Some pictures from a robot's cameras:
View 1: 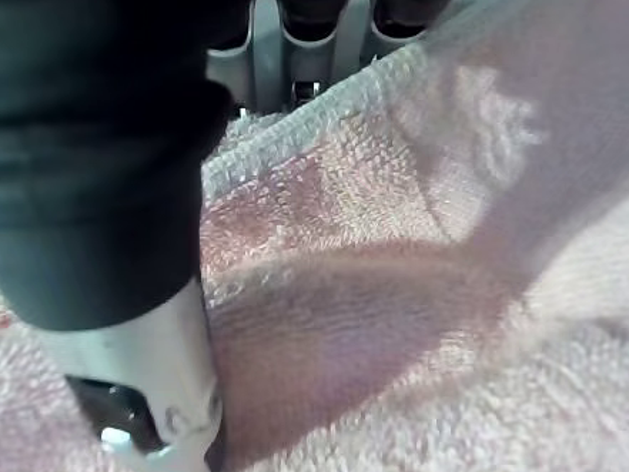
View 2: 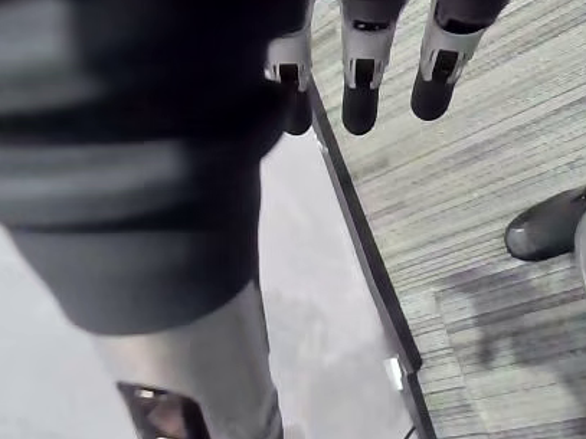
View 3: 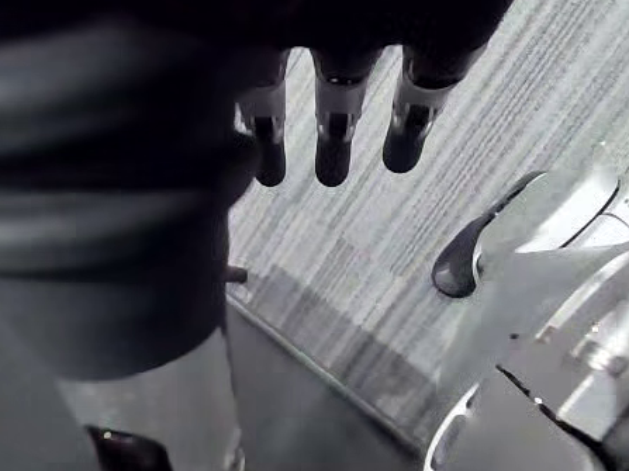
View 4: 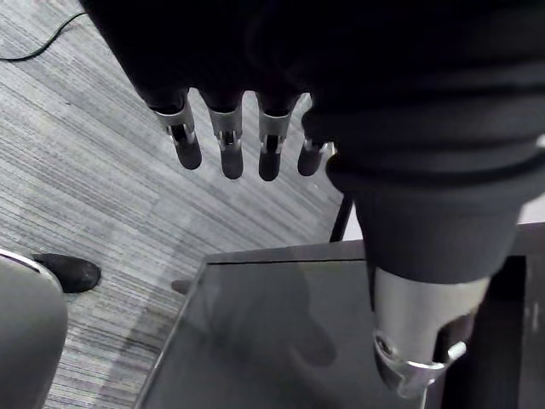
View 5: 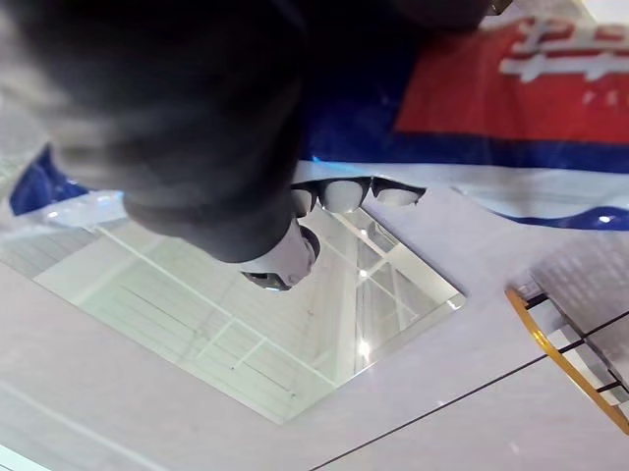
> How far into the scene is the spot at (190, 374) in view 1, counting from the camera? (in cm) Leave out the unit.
6.9
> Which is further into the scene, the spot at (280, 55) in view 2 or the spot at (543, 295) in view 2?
spot at (543, 295) in view 2
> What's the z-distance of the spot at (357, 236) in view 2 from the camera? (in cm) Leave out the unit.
64.6
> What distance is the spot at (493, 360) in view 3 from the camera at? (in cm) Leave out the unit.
16.5
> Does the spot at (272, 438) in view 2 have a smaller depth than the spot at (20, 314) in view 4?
yep
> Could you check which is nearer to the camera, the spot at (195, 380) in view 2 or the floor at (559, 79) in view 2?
spot at (195, 380) in view 2
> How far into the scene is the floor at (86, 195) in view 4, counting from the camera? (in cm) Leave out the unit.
52.1
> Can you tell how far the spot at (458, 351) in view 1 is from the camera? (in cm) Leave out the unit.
9.7
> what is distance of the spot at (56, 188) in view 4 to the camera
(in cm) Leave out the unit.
49.6
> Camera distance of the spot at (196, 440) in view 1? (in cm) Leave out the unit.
7.2
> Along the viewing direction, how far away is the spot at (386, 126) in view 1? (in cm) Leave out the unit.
11.5
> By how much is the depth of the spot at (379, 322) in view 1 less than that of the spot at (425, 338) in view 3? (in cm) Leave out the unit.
46.4
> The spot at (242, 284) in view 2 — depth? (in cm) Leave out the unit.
6.2
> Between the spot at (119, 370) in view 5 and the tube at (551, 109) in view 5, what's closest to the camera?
tube at (551, 109) in view 5
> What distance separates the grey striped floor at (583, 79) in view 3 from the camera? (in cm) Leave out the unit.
53.8
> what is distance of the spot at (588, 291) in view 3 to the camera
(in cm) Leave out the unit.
14.4
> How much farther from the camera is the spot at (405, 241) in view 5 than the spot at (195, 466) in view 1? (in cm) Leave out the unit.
41.4
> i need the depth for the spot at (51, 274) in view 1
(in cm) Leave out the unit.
5.1
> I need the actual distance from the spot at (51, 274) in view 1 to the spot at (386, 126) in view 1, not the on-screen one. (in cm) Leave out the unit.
8.9
